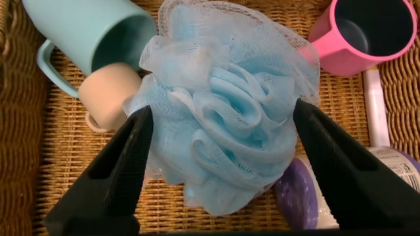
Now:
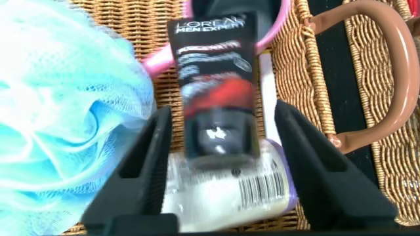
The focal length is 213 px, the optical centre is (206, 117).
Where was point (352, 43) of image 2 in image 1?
out of view
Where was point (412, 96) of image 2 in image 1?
out of view
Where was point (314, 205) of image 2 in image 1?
on the gripper
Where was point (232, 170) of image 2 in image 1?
hidden
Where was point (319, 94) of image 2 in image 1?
out of view
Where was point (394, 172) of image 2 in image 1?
out of view
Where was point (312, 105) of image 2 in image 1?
out of view
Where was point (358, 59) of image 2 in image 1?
out of view
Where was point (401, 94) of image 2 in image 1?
out of view
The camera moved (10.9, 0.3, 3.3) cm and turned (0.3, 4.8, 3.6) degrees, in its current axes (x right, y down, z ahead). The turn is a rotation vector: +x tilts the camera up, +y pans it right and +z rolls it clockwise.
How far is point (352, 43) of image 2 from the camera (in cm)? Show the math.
In image 1: out of view, so can't triangulate
Estimated depth ≈ 27.4 cm
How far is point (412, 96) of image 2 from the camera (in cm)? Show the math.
In image 1: out of view, so can't triangulate
Estimated depth ≈ 12.7 cm
